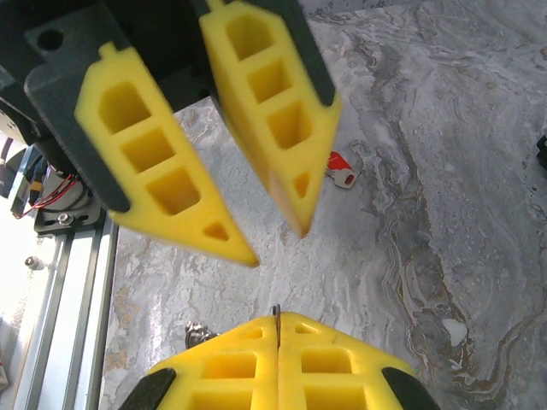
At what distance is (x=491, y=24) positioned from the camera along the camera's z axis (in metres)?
0.522

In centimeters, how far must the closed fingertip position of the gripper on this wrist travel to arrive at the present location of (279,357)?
2.6

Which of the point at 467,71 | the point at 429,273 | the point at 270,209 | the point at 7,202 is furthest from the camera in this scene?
the point at 467,71

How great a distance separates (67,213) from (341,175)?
293 millimetres

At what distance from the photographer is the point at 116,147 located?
0.258ft

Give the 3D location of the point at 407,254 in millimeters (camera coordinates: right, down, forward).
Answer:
(125, 46, 313)

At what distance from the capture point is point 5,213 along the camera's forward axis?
36.5 cm

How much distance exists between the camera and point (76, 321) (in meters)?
0.295

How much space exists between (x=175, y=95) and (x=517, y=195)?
0.363 metres

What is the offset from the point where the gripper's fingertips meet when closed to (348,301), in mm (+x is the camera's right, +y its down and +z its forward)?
(63, 49, 199)

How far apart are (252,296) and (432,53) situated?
0.441 meters

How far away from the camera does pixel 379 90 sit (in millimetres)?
448

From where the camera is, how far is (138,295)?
305 millimetres

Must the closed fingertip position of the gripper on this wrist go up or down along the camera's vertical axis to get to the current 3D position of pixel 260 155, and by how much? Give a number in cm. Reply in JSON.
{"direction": "up", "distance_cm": 4.9}

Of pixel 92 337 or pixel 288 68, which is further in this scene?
pixel 92 337

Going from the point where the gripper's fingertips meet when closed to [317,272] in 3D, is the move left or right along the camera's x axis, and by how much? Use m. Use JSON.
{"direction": "right", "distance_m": 0.038}

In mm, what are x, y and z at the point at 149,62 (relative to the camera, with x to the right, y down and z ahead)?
(-41, -47, 110)

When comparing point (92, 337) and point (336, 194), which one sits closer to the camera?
point (92, 337)

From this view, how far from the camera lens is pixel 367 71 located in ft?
1.548

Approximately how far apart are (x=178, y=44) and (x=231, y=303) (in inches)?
9.21

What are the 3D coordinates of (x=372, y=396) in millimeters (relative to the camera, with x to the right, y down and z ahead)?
(16, 32, 55)

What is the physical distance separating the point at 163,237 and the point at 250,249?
2.2 centimetres

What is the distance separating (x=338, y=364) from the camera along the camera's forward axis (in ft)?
0.236

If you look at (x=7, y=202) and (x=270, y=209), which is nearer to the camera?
(x=270, y=209)

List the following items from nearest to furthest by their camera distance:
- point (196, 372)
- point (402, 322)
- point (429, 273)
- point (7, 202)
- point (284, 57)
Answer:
point (196, 372) → point (284, 57) → point (402, 322) → point (429, 273) → point (7, 202)

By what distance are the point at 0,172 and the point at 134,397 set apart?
46.1 cm

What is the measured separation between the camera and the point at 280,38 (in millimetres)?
85
